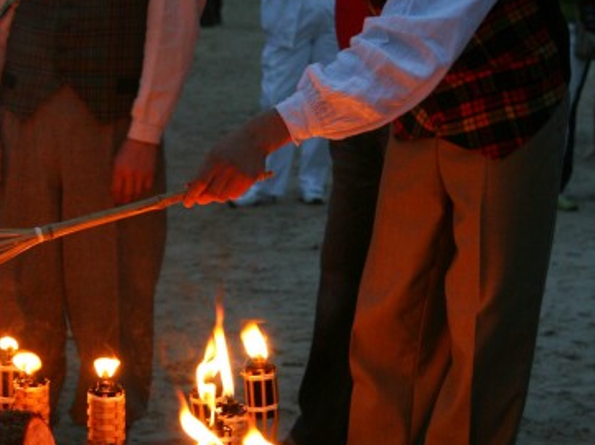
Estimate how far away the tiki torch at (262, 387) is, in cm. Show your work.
Opposite edges: (255, 321), (264, 434)
Actual span ≈ 27.1 cm
Span in pixels = √((264 − 255)² + (434 − 321)²) = 113 px
Focal length ≈ 1400 px
Depth = focal length × actual span ÷ span in pixels = 1400 × 27.1 ÷ 113 = 335.8 cm
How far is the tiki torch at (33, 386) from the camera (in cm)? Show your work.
Opposite edges: (31, 352), (31, 414)
Actual span ≈ 16.2 cm
Span in pixels = 414 − 352 = 62 px
Depth = focal length × actual span ÷ span in pixels = 1400 × 16.2 ÷ 62 = 365.8 cm
